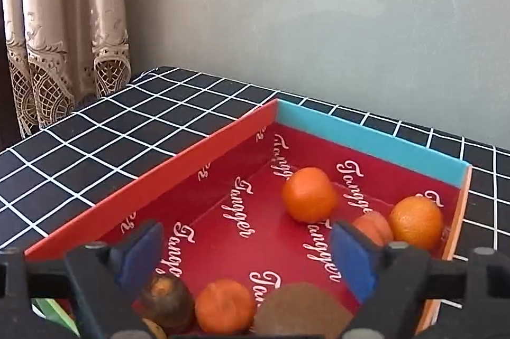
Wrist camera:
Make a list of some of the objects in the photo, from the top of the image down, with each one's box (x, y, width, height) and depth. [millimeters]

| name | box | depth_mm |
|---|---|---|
| red cardboard box | [27, 100, 444, 212] | 293 |
| orange fruit | [281, 167, 57, 56] | 261 |
| orange fruit | [388, 195, 56, 56] | 234 |
| orange fruit | [353, 211, 41, 36] | 234 |
| brown kiwi fruit | [139, 274, 56, 60] | 182 |
| orange fruit | [195, 279, 62, 55] | 184 |

